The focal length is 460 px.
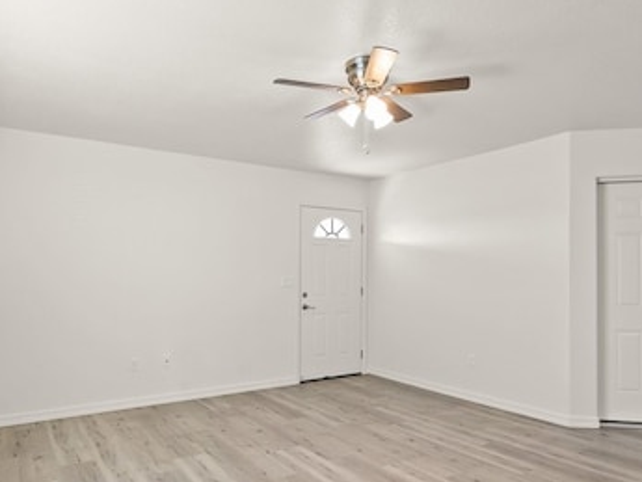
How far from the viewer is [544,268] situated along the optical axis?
4.36 meters

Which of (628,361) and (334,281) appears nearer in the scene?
(628,361)

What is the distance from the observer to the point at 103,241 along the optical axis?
4.46 meters

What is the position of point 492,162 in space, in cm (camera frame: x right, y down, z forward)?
(174, -77, 489)

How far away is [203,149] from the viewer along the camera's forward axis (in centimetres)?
484

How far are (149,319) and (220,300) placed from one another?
2.58ft

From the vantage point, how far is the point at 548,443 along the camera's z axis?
11.7 feet

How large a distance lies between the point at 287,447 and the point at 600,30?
3.28 m

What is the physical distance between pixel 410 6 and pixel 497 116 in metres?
1.83

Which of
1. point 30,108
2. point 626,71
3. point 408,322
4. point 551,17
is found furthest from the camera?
point 408,322

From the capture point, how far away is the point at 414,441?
3.59 metres

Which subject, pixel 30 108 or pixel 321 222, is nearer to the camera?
pixel 30 108

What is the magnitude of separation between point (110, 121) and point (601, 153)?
423 centimetres

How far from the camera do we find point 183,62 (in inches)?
114

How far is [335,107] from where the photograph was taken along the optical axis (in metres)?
2.95

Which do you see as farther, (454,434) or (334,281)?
(334,281)

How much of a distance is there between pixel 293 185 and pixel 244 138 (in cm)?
138

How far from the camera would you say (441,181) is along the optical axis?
5.44 metres

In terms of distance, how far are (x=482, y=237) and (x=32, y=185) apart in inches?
172

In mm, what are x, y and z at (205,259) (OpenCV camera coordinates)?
(-1264, 226, 5041)

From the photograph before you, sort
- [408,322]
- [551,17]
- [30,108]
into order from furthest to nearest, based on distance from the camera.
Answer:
1. [408,322]
2. [30,108]
3. [551,17]

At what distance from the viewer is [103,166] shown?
452 centimetres

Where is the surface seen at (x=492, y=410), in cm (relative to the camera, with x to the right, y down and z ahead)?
(169, 169, 449)
